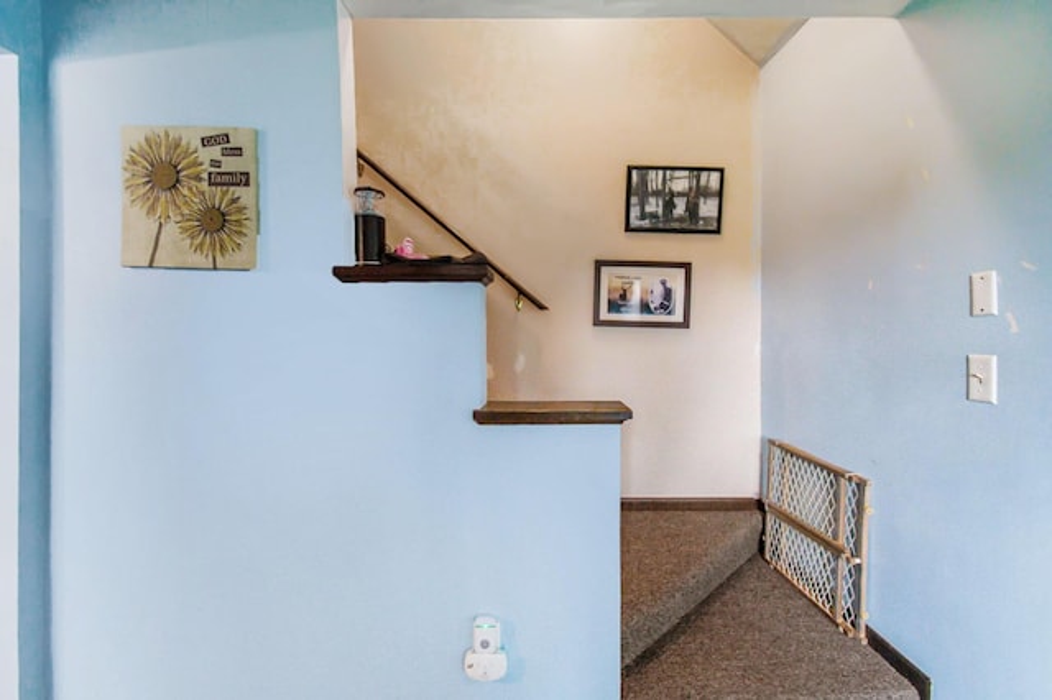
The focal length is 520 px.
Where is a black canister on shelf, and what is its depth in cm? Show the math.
Pixel: (369, 227)
Opposite edges: (367, 188), (370, 263)
Size in pixels = sqrt((370 - 367)^2 + (263 - 188)^2) = 75 px
True size: about 19.8 cm
Depth = focal length * true size / size in pixels = 520 * 19.8 / 75 = 137.3 cm
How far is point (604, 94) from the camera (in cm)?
235.2
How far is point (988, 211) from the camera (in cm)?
138.1
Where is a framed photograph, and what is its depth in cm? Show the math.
Pixel: (641, 294)
Opposite edges: (595, 291), (689, 298)
Size in pixels = sqrt((689 - 595)^2 + (298 - 291)^2) = 94 px
True size: about 43.0 cm
Depth = focal length * true size / size in pixels = 520 * 43.0 / 94 = 237.9 cm
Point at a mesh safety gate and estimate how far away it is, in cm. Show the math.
Pixel: (819, 531)
Opposite edges: (783, 442), (853, 636)
Size in pixels = sqrt((853 - 783)^2 + (636 - 442)^2) = 206 px
True size: about 76.6 cm
Depth = focal length * true size / size in pixels = 520 * 76.6 / 206 = 193.4 cm
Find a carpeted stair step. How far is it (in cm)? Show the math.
Pixel: (676, 566)
Opposite edges: (622, 664), (732, 511)
Size in pixels = sqrt((732 - 622)^2 + (664 - 511)^2) = 188 px
True size: about 70.5 cm
Depth = focal length * true size / size in pixels = 520 * 70.5 / 188 = 195.0 cm
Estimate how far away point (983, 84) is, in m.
1.389
